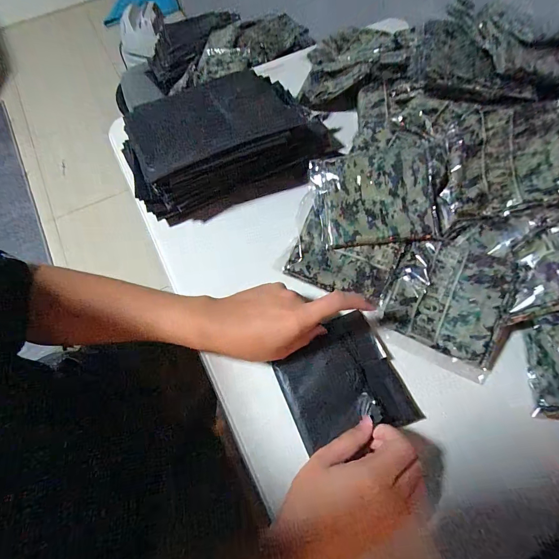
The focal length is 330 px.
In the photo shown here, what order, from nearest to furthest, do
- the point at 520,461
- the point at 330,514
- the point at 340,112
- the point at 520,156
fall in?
the point at 330,514
the point at 520,461
the point at 520,156
the point at 340,112

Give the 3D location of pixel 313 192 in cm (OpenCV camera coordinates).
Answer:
(4.3, -11.8, 44.6)

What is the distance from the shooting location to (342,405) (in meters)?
0.36

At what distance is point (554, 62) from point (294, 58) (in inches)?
14.21

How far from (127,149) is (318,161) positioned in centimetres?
28.7

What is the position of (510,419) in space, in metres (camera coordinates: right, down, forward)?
(0.244, 0.150, 0.383)

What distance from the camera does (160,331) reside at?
335mm

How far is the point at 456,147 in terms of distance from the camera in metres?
0.42

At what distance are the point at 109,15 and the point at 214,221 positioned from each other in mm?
2118

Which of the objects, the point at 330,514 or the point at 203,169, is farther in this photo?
the point at 203,169

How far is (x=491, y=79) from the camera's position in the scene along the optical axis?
0.40 m

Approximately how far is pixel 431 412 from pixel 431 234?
203 mm

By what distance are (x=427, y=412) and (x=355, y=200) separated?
260 millimetres

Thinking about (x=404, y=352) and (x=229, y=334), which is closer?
(x=229, y=334)

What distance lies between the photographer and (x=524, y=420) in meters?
0.38

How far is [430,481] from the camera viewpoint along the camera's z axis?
0.35m

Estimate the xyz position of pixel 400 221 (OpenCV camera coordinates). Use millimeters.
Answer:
(144, -71, 416)

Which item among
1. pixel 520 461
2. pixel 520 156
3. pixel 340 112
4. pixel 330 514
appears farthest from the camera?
pixel 340 112

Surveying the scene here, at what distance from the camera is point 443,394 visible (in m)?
0.39

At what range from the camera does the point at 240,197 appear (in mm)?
463

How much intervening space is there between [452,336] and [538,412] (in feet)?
0.36

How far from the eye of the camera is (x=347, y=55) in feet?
1.84

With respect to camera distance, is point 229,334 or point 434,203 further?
point 434,203
